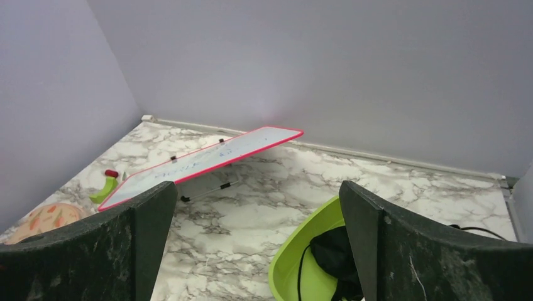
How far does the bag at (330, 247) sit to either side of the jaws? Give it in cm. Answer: Estimate: 12.9 centimeters to the right.
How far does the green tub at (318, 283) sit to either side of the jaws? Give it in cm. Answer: Estimate: 10.0 centimeters to the right.
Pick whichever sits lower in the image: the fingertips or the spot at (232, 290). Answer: In the image, the spot at (232, 290) appears lower than the fingertips.
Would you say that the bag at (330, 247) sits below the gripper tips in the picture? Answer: Yes.
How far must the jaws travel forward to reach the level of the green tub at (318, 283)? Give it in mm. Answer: Approximately 51 millimeters.
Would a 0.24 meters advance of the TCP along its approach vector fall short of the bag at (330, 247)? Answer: No.
